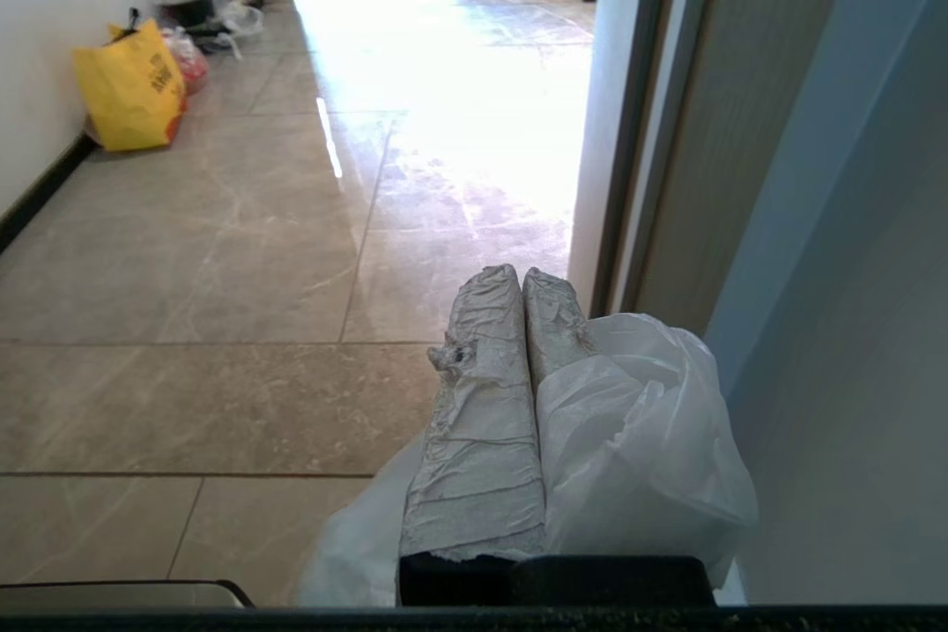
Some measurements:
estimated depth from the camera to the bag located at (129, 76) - 135.0 cm
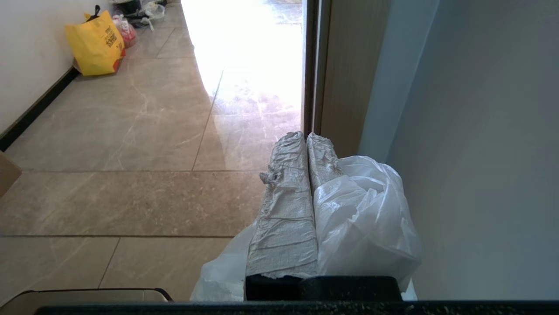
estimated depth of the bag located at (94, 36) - 135.3 cm
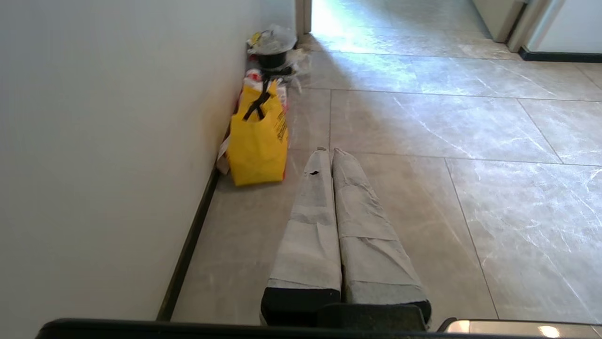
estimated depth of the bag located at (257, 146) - 86.6 cm
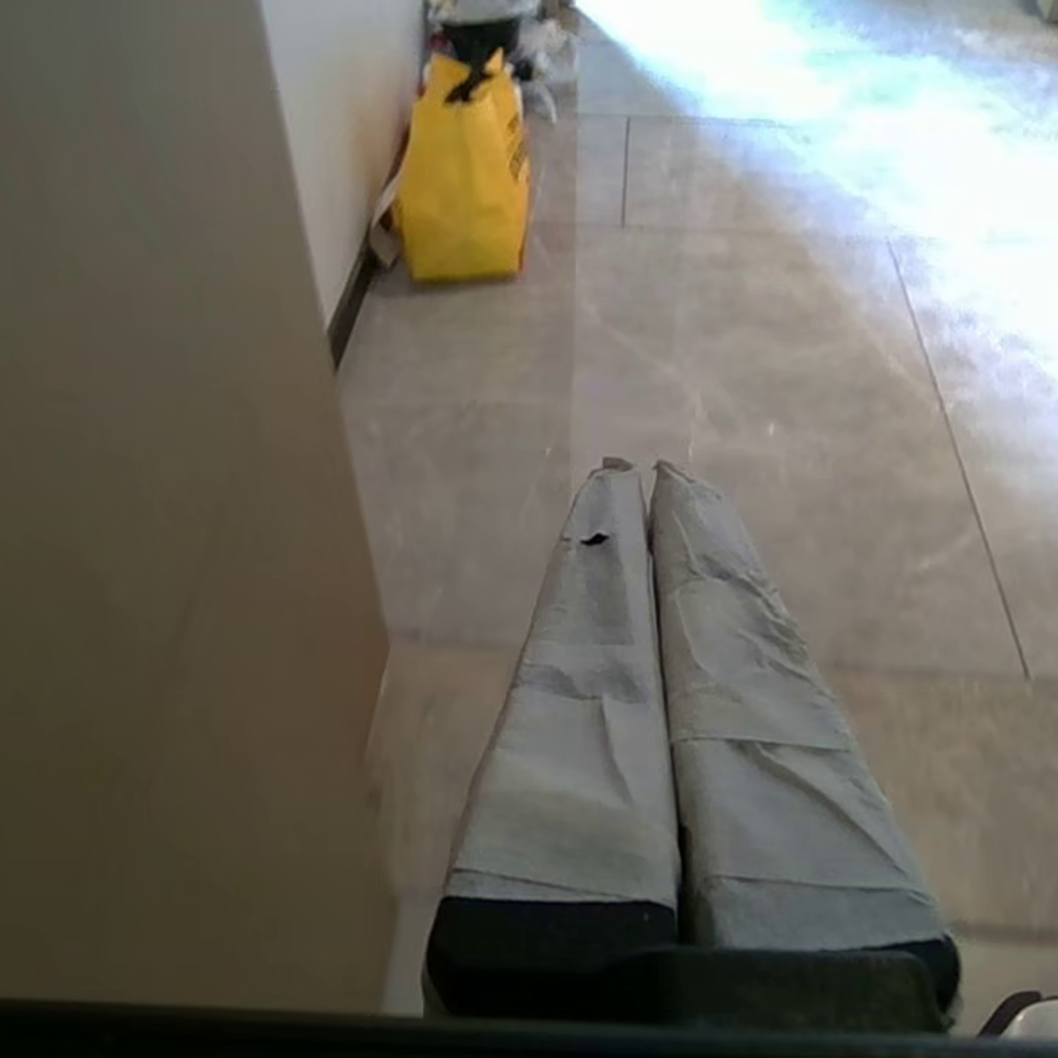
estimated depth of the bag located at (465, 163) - 124.8 cm
